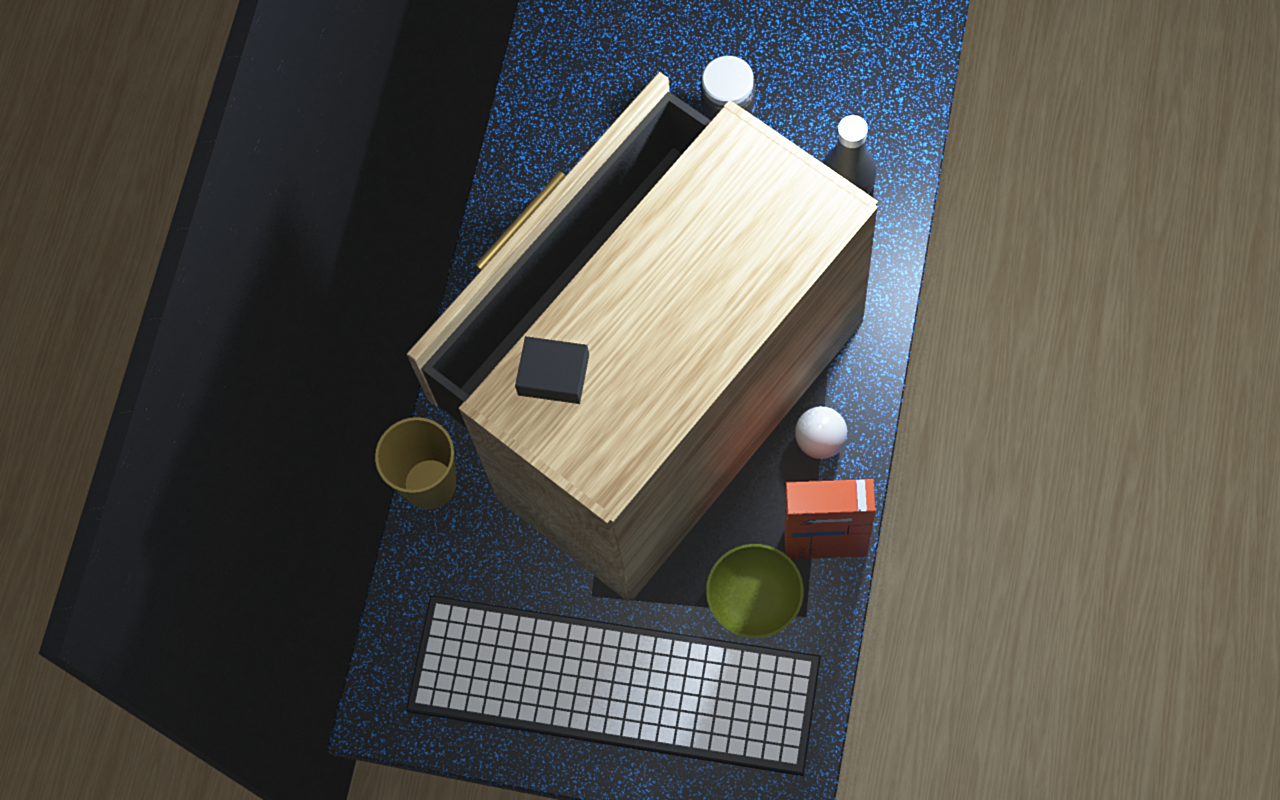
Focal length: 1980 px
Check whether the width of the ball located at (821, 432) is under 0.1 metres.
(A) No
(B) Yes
B
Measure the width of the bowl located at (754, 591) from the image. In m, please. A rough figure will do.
0.1 metres.
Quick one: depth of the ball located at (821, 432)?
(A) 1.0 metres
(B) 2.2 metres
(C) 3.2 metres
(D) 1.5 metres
B
